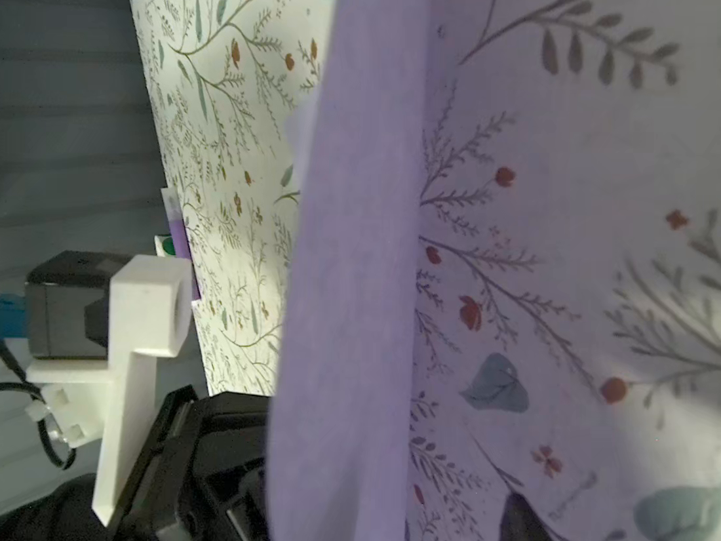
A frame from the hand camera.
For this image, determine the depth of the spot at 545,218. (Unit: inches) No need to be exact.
5
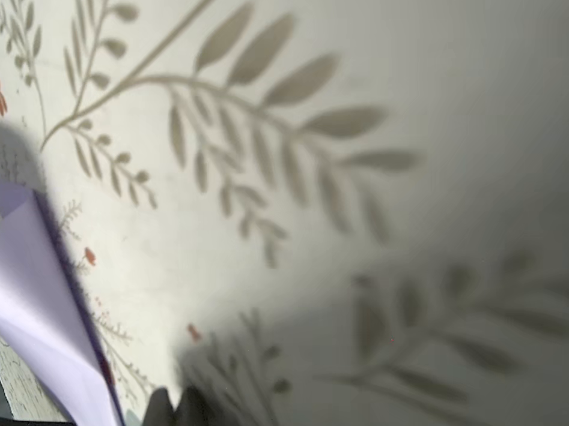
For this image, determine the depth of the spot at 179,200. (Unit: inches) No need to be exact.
3
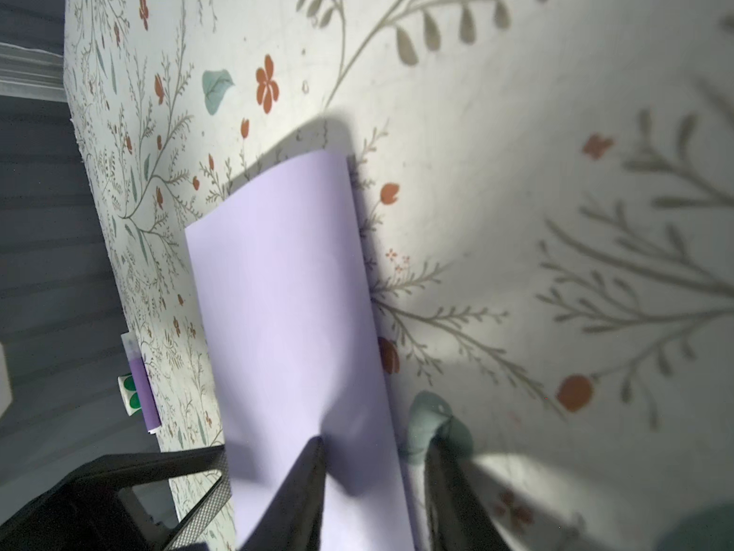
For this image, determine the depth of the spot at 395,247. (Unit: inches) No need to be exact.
4
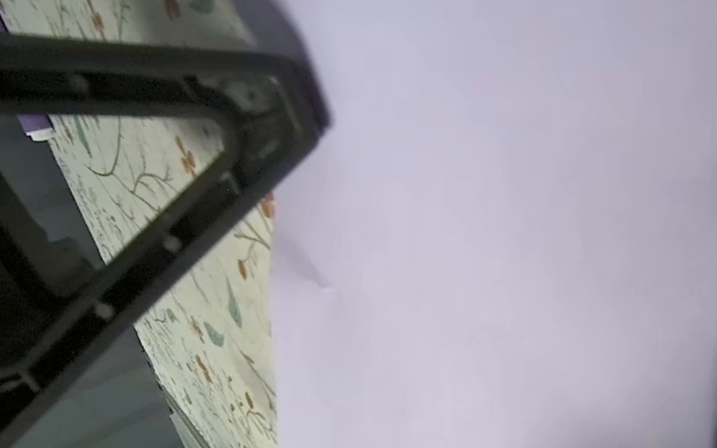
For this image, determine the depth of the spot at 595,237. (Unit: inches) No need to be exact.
2
